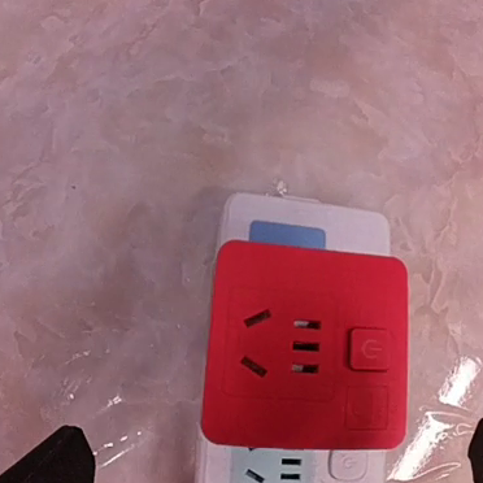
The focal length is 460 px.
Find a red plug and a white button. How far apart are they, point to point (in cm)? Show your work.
Red plug: at (308, 355), depth ≈ 12.4 cm
White button: at (348, 465), depth ≈ 16.8 cm
Difference in the image plane ≈ 6.5 cm
Depth difference = 16.8 - 12.4 = 4.4 cm
Total distance = √(difference in the image plane² + depth difference²) = √(6.5² + 4.4²) = 7.8 cm
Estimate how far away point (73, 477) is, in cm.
8.4
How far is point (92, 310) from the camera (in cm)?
20.2
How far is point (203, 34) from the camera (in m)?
0.271
